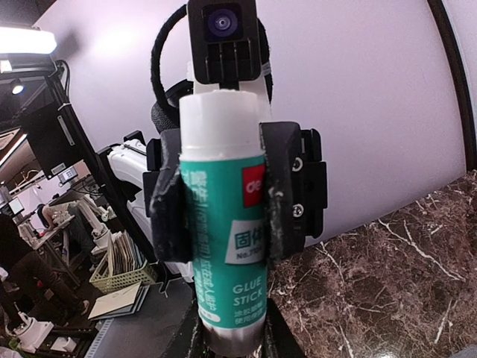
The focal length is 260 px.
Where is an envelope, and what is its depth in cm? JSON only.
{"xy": [121, 298], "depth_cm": 70.8}
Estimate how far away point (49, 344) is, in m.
0.598
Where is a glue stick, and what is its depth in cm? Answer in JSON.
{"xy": [222, 159], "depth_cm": 6.1}
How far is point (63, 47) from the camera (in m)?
0.535
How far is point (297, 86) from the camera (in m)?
0.534
